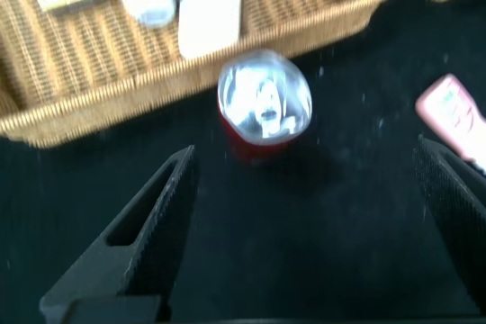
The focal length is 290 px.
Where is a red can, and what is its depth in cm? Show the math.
Pixel: (265, 98)
Opposite edges: (222, 120), (308, 87)
Size in pixels = sqrt((308 - 222)^2 + (120 - 87)^2) = 92 px
Physical size: about 5.5 cm
Depth = focal length * physical size / size in pixels = 290 * 5.5 / 92 = 17.3 cm
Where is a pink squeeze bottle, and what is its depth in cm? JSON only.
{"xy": [446, 109], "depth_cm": 32.6}
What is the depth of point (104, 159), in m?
0.294
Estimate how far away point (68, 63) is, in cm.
28.8
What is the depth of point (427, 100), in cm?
32.3
